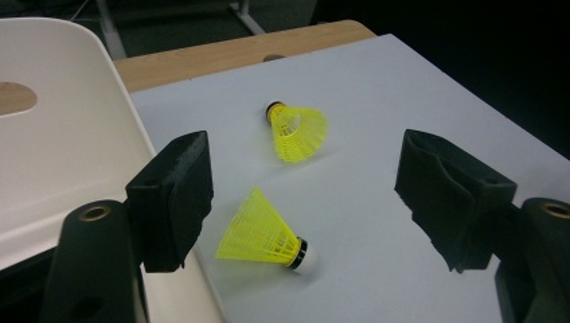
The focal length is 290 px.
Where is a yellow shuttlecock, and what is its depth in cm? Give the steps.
Position in the image: (300, 125)
Edges: (287, 162), (299, 108)
Apparent span = √((299 − 287)² + (162 − 108)²) = 55 px
True span ≈ 6.0 cm
Depth = focal length × true span ÷ apparent span = 290 × 6.0 ÷ 55 = 31.6 cm
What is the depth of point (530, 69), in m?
0.661
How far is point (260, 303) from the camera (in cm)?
23.3
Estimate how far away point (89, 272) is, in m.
0.054
